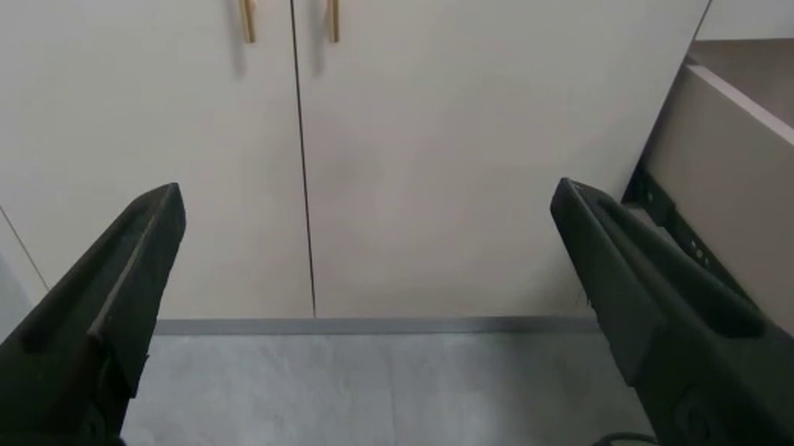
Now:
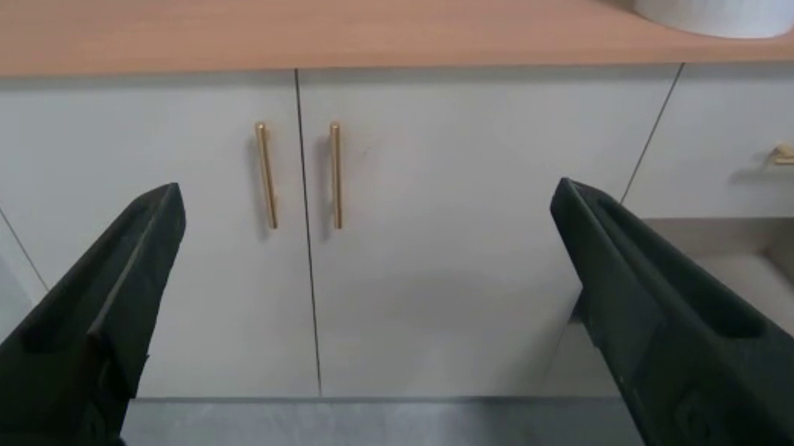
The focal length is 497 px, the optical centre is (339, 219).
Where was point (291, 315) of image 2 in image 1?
[277, 193]
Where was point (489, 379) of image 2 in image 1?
[516, 292]
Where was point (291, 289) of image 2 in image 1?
[276, 153]
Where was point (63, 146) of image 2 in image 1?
out of view
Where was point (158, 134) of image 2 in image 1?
out of view
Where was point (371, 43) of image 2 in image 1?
out of view
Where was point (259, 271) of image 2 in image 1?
[235, 123]
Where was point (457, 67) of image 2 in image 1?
out of view
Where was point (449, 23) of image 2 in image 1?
out of view
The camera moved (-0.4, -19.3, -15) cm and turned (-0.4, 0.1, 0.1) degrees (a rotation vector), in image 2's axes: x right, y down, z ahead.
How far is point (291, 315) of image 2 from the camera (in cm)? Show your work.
Same point in image 1: (277, 193)
Lens distortion: small
With the camera's turn undone = (277, 193) rotated by (0.4, -0.1, -0.1) degrees = (276, 190)
Parallax in y = 190 - 315 = -125 px
Pixels from centre = 190 - 219 = -29 px
Depth = (focal length * move down - pixels from centre * move ahead) / parallax = (497 * (-19.3) - (-29) * (-15)) / (-125) = (-9592.1 - 435) / (-125) = -10027.1 / (-125) = 80.2 cm
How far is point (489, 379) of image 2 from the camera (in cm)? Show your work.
Same point in image 1: (516, 292)
Lens distortion: small
With the camera's turn undone = (516, 292) rotated by (0.4, -0.1, -0.1) degrees = (515, 288)
Parallax in y = 288 - 379 = -91 px
Pixels from centre = 288 - 219 = 69 px
Depth = (focal length * move down - pixels from centre * move ahead) / parallax = (497 * (-19.3) - 69 * (-15)) / (-91) = (-9592.1 - (-1035)) / (-91) = -8557.1 / (-91) = 94.0 cm
